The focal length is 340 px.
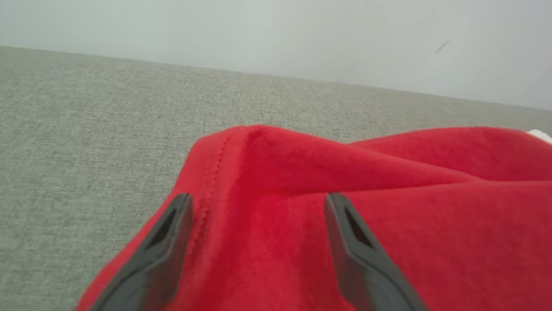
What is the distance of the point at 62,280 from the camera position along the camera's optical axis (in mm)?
101

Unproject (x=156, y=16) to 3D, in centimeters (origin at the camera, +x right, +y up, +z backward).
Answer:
(-13.4, 15.5, -37.5)

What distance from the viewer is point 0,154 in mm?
140

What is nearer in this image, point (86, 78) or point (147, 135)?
point (147, 135)

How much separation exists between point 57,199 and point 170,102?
96 mm

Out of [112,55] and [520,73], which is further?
[520,73]

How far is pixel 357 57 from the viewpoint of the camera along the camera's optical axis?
429 millimetres

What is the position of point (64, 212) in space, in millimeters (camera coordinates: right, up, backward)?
(-80, -21, -122)

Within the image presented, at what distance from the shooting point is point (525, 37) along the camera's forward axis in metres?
0.434

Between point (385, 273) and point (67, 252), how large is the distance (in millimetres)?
101

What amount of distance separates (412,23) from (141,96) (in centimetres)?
33.9

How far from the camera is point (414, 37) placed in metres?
0.422

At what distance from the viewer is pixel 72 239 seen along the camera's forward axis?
0.113m

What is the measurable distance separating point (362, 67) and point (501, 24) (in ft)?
0.556

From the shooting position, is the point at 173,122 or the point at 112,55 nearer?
the point at 173,122

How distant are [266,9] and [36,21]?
259 millimetres

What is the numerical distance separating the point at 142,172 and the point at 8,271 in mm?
62

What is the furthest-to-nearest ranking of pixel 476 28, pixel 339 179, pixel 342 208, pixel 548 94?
pixel 548 94 → pixel 476 28 → pixel 339 179 → pixel 342 208

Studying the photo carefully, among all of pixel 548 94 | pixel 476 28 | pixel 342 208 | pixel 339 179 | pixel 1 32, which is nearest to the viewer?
pixel 342 208

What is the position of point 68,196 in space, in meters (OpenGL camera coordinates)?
(-0.083, -0.016, -0.128)

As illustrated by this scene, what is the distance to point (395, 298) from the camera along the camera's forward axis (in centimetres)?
6.8

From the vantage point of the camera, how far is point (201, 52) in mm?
403

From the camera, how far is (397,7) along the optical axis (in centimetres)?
39.9
